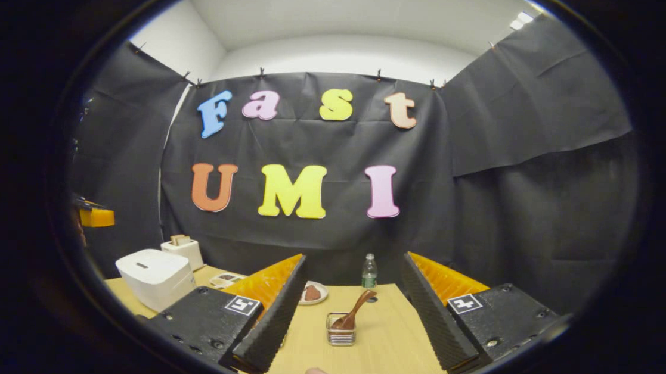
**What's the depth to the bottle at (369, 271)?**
70.7 cm from the camera.

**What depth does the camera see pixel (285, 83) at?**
Looks like 112.4 cm.

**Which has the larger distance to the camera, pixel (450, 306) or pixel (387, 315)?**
It's pixel (387, 315).

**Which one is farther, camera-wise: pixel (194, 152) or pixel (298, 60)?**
Farther: pixel (298, 60)

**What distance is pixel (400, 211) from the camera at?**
97.2 cm.

